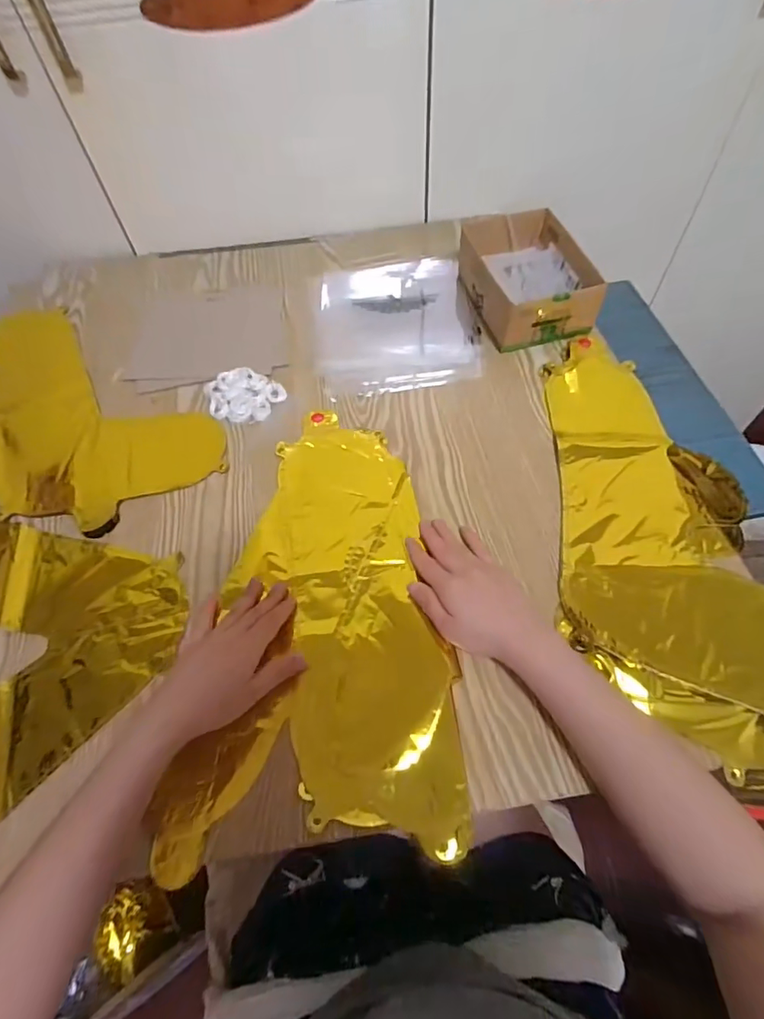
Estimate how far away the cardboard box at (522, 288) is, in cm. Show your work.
Opposite edges: (460, 282), (605, 282)
Physical size ≈ 18.5 cm
Size in pixels = 605 - 460 = 145 px
Focal length ≈ 500 px
Distance = focal length * physical size / size in pixels = 500 * 18.5 / 145 = 63.8 cm
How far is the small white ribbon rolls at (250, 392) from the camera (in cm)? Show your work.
Opposite edges: (205, 393), (287, 394)
Physical size ≈ 9.5 cm
Size in pixels = sqrt((287 - 205)^2 + (394 - 393)^2) = 82 px
Distance = focal length * physical size / size in pixels = 500 * 9.5 / 82 = 57.9 cm
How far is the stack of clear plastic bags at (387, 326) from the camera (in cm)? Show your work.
Opposite edges: (315, 334), (479, 335)
Physical size ≈ 21.7 cm
Size in pixels = sqrt((479 - 315)^2 + (335 - 334)^2) = 164 px
Distance = focal length * physical size / size in pixels = 500 * 21.7 / 164 = 66.2 cm
